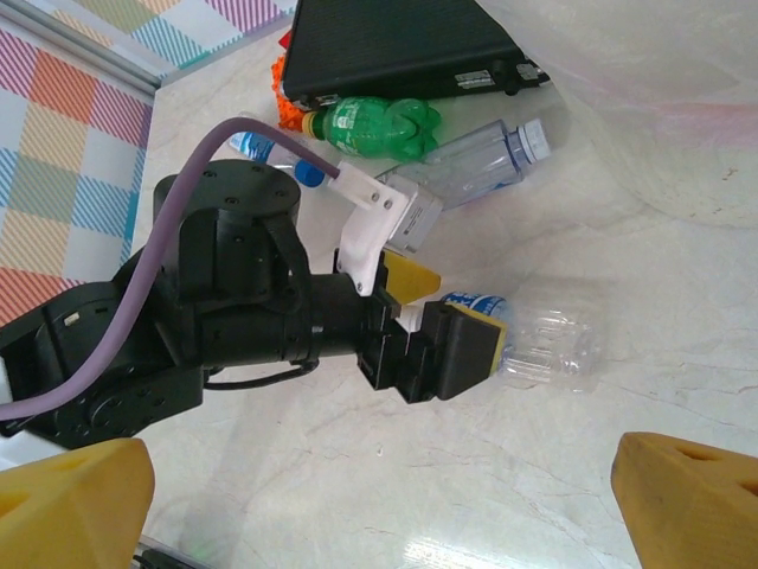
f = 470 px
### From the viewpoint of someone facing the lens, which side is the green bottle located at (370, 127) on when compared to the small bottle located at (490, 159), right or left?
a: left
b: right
b

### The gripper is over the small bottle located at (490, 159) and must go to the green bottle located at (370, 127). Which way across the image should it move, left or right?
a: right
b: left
b

